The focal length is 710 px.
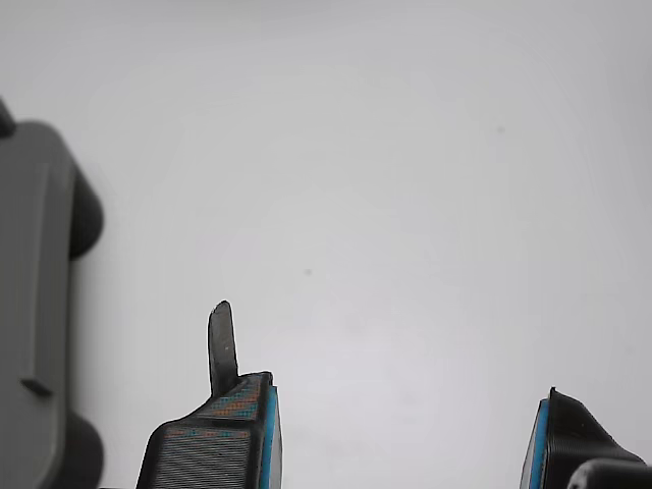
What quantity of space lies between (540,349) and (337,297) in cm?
9.0

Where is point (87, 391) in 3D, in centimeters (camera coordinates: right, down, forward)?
(-11.0, 5.8, 28.6)

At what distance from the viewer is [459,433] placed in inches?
10.73

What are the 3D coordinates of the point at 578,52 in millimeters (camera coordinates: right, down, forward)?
(134, -116, 355)

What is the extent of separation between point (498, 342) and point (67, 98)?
261 mm

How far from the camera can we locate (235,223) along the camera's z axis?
0.32 m

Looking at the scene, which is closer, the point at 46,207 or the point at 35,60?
the point at 46,207

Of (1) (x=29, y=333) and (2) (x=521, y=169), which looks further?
(2) (x=521, y=169)

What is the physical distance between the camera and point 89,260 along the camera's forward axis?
1.027ft

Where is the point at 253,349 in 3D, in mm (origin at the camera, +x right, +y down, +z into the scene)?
(-35, 37, 292)

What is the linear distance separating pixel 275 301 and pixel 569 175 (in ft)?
0.50

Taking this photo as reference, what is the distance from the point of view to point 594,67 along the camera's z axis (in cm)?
35.0

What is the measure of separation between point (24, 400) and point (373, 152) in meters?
0.20

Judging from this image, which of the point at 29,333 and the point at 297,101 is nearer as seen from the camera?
the point at 29,333

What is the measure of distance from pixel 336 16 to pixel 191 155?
116 millimetres

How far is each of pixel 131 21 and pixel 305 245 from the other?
0.19 m

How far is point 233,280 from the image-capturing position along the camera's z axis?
12.03 inches

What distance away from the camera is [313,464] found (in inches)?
10.64

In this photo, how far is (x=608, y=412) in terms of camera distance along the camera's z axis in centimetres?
27.2

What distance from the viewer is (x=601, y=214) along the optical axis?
312 millimetres

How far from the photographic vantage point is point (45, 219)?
0.844ft
